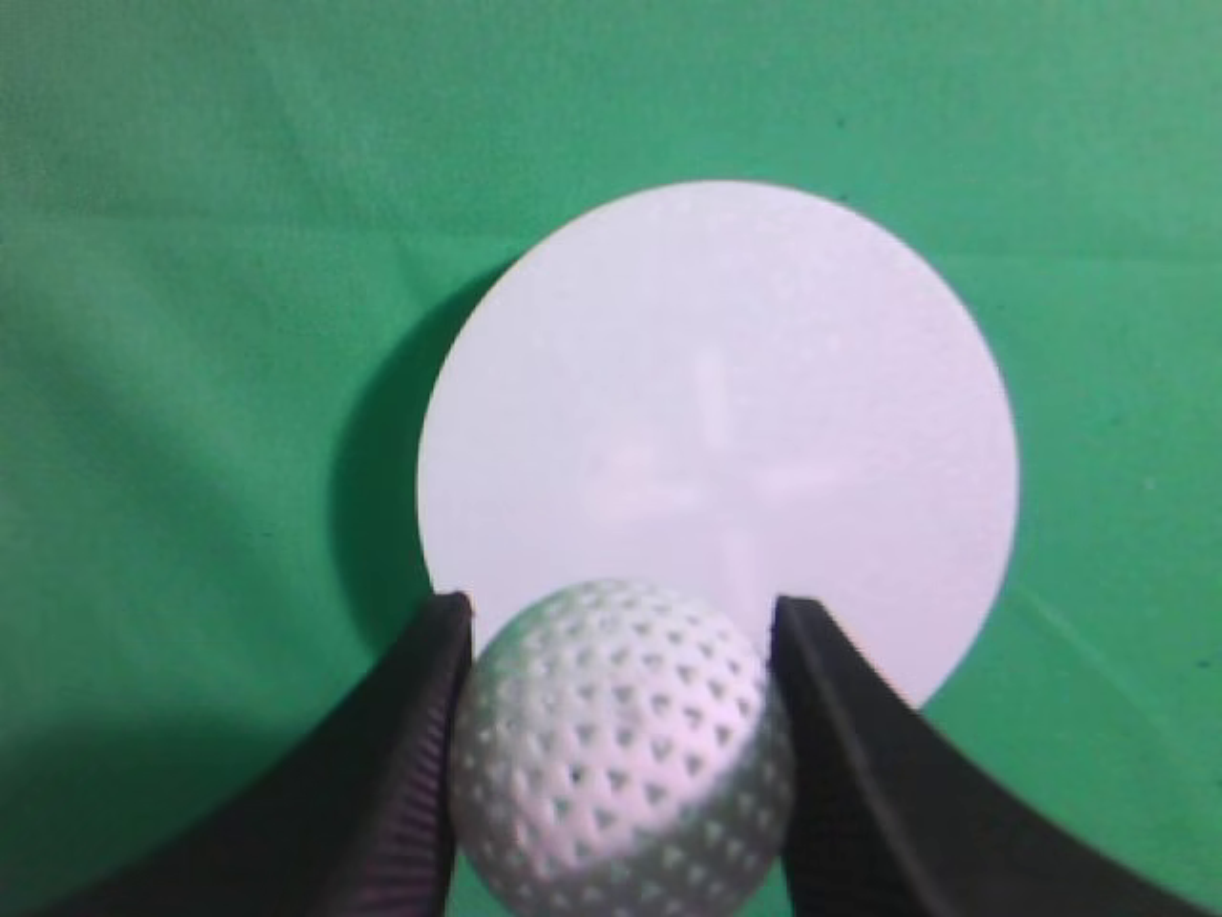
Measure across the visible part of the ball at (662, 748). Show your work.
Actual size: about 3.5 cm
Opposite edges: (451, 748), (791, 748)
Apparent size = 791 - 451 = 340 px
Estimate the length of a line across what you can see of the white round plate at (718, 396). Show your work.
Actual size: about 11.6 cm
Opposite edges: (435, 391), (1016, 467)
Apparent size = sqrt((1016 - 435)^2 + (467 - 391)^2) = 586 px
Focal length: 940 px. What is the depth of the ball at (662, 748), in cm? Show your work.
Depth = focal length * actual size / apparent size = 940 * 3.5 / 340 = 9.7 cm
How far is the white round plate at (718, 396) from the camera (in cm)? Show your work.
Depth = focal length * actual size / apparent size = 940 * 11.6 / 586 = 18.6 cm
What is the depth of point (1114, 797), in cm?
19.1
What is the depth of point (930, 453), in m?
0.188
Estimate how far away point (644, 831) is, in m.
0.087
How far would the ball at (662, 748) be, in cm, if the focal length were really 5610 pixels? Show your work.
Depth = focal length * actual size / apparent size = 5610 * 3.5 / 340 = 57.8 cm
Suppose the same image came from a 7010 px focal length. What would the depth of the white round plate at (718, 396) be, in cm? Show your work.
Depth = focal length * actual size / apparent size = 7010 * 11.6 / 586 = 138.8 cm
